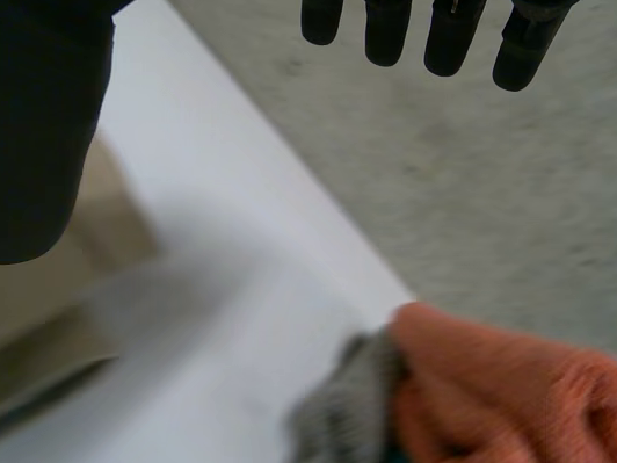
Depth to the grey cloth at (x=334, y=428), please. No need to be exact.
Maybe 25 cm.
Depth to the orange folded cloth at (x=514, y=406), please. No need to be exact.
Maybe 18 cm.
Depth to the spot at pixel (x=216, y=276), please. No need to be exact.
Maybe 32 cm.
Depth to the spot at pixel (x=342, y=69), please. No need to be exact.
Maybe 57 cm.
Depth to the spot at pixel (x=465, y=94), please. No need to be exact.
Maybe 55 cm.
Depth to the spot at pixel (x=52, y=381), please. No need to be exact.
Maybe 19 cm.
